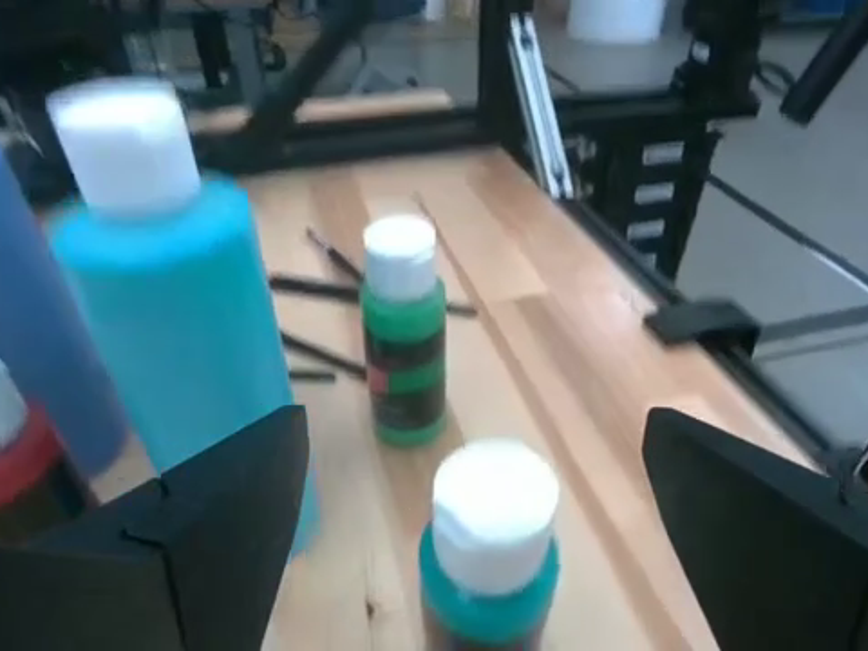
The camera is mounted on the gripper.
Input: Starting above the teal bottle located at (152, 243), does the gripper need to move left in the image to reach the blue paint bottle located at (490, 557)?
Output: no
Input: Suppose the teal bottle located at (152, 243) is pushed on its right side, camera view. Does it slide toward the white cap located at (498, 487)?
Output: no
